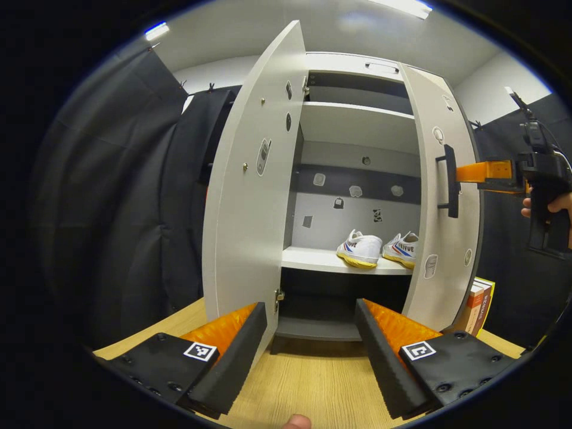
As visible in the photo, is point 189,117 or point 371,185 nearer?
point 371,185

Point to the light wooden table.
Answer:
[311, 381]

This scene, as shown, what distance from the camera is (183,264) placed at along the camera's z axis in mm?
872

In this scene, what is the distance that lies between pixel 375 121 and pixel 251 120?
44.8 centimetres

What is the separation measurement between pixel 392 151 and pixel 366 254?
1.664 feet

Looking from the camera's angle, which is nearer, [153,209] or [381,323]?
[381,323]

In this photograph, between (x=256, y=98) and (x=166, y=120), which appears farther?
(x=166, y=120)

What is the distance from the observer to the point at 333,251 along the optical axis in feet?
1.899

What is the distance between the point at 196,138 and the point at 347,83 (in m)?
0.821

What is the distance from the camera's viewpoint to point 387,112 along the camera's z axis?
0.402 m

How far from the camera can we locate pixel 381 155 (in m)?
0.612

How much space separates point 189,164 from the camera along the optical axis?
0.893 metres

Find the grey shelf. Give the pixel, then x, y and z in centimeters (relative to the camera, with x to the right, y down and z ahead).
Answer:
[311,260], at (5.6, 11.9, 41.8)

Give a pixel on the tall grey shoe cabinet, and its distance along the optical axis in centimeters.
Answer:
[358,124], 50.3 centimeters

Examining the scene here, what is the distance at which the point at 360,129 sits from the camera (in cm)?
52.9

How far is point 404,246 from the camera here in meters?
0.368

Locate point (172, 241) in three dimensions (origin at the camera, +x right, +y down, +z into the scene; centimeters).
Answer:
(-58.5, 15.4, 84.4)

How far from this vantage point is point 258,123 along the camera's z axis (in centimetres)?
20.9

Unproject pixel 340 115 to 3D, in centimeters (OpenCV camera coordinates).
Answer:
(15.0, -33.2, 47.2)

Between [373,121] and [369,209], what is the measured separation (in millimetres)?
340
